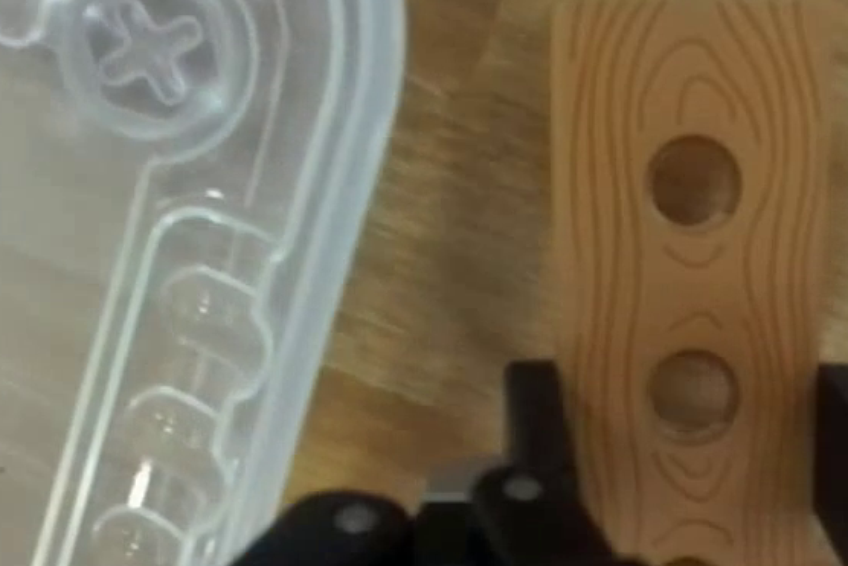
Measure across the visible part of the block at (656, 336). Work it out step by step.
True span: about 3.9 cm
Edges: (552, 336), (818, 336)
Apparent span = 818 - 552 = 266 px
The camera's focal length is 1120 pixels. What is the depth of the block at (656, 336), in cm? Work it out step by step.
Distance = focal length * true span / apparent span = 1120 * 3.9 / 266 = 16.4 cm
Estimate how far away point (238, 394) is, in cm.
18.5
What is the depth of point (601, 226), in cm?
15.7
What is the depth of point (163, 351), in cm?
18.5
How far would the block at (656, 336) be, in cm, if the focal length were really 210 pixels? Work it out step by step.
Distance = focal length * true span / apparent span = 210 * 3.9 / 266 = 3.1 cm
